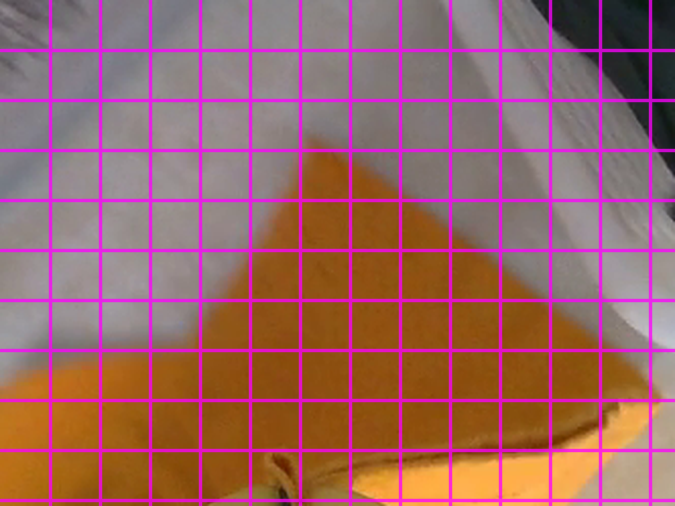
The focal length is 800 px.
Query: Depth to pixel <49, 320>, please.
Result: 493mm
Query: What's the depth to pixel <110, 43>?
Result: 504mm
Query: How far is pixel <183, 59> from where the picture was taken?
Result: 480mm
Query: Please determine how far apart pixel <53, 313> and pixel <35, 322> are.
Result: 17mm
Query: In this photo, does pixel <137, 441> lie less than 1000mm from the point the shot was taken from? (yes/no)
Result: yes
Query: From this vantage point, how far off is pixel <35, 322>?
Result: 499mm
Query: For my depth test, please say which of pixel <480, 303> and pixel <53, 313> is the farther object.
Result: pixel <53, 313>
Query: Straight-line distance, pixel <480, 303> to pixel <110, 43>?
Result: 303mm
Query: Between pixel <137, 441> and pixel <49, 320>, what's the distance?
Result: 119mm
